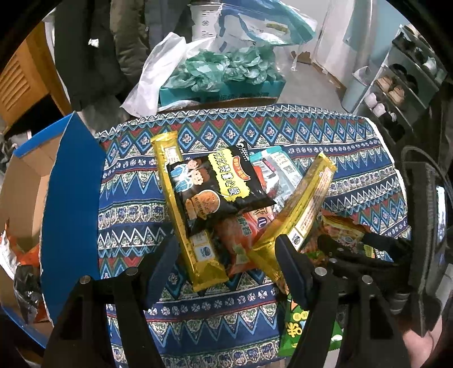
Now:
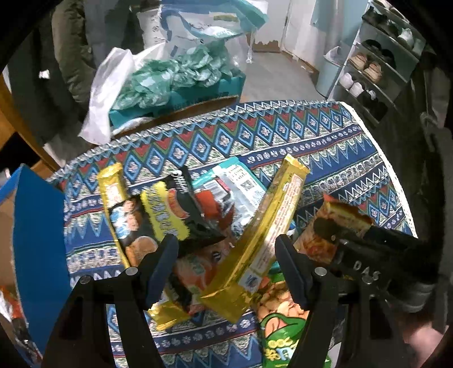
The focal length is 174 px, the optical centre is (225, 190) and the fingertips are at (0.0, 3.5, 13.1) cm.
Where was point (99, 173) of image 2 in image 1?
[153, 137]
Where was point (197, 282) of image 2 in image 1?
[244, 241]
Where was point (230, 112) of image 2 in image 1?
[276, 109]
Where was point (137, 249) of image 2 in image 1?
[199, 201]
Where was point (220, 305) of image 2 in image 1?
[266, 260]
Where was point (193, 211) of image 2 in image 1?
[253, 176]
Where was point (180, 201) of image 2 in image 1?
[243, 166]
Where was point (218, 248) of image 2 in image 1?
[266, 213]
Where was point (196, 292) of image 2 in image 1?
[240, 252]
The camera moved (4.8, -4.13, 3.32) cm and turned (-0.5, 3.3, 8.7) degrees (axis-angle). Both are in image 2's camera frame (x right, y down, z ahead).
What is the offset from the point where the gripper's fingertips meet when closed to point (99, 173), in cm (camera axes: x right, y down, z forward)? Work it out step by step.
In image 1: (153, 137)
Lens distortion: too large to triangulate
Estimated depth ≈ 20.2 cm
Right of the camera ≈ -18.1 cm
Down from the camera ≈ -2.5 cm
Offset = (right, down, depth) - fingertips = (-18.1, -2.5, 20.2) - (0.0, 3.5, 13.1) = (-18.1, -6.0, 7.1) cm
Would closing now pinch that exact spot? no
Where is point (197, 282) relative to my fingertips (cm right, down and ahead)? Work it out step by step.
In image 1: (244, 241)
Lens distortion: too large to triangulate
Estimated depth ≈ 16.3 cm
Right of the camera ≈ -2.9 cm
Down from the camera ≈ 9.6 cm
Offset = (right, down, depth) - fingertips = (-2.9, 9.6, 16.3) - (0.0, 3.5, 13.1) = (-2.9, 6.1, 3.2) cm
Would closing now pinch that exact spot? no
